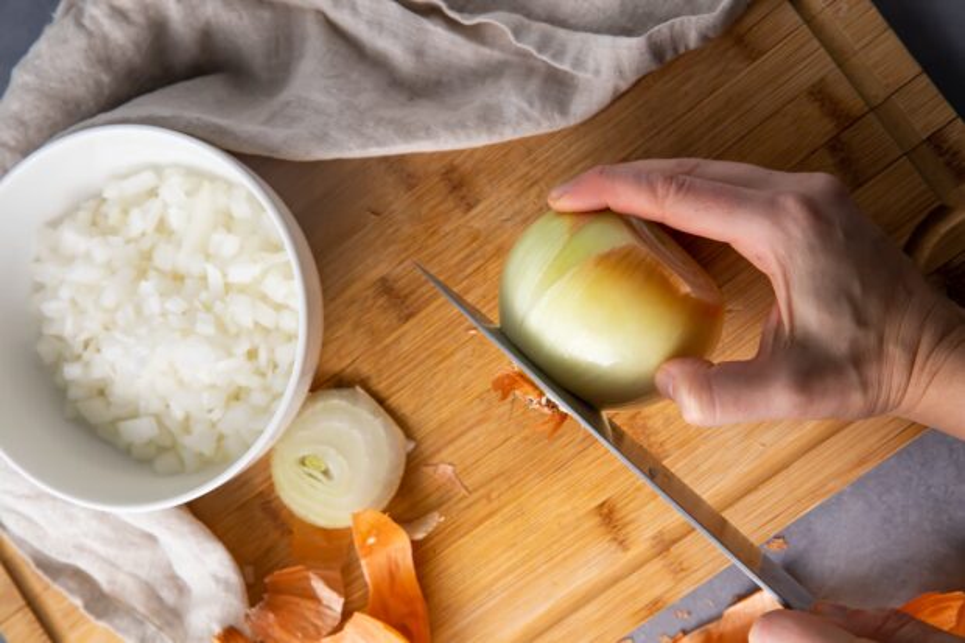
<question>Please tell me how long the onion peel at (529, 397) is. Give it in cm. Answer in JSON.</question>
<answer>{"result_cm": 3.2}</answer>
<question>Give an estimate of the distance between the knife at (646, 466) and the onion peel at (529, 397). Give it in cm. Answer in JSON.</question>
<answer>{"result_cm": 7.1}</answer>
